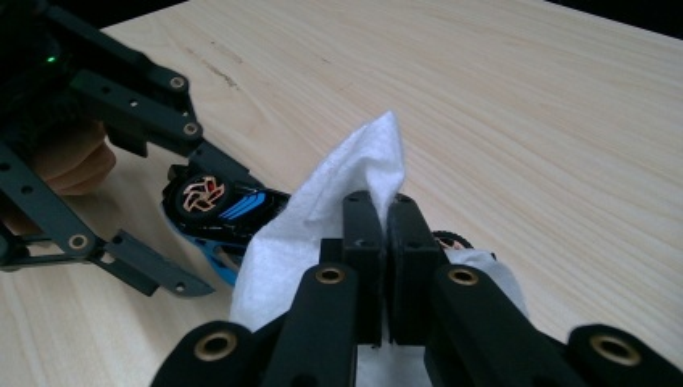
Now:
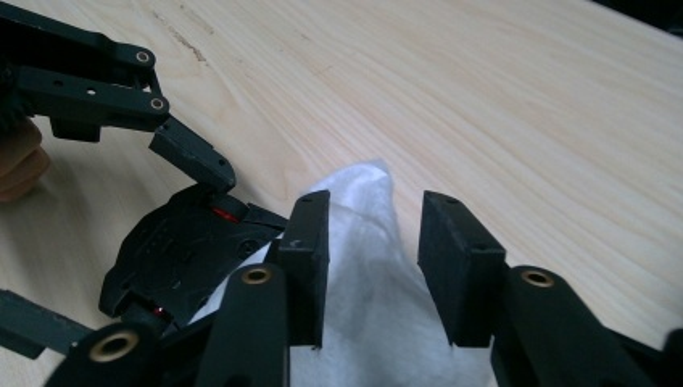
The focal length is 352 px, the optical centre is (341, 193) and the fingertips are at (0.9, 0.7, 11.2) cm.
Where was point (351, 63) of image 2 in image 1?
[370, 80]
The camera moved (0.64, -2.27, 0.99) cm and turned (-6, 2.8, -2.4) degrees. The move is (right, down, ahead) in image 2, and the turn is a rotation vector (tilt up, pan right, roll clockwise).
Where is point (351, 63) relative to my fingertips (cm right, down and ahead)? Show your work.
Match in image 1: (370, 80)
Lens distortion: small
Without the rotation = (370, 80) rotated by (6, -2.8, 2.4) degrees = (359, 39)
Shift in y = 39 - 63 = -24 px
Pixels from centre = 39 - 193 = -154 px
Depth = (focal length × move down - pixels from centre × move ahead) / shift = (352 × (-2.27) - (-154) × 0.99) / (-24) = (-799.04 - (-152.46)) / (-24) = -646.58 / (-24) = 26.9 cm
Right of the camera = (x - centre x) × depth / focal length = (351 - 341) × 26.9 / 352 = 0.8 cm
Down from the camera = (y - centre y) × depth / focal length = (63 - 193) × 26.9 / 352 = -9.9 cm
From the fingertips = (right, down, depth) - fingertips = (0.8, -9.9, 26.9) - (0.9, 0.7, 11.2) = (-0.1, -10.6, 15.7) cm
Between the fingers? no
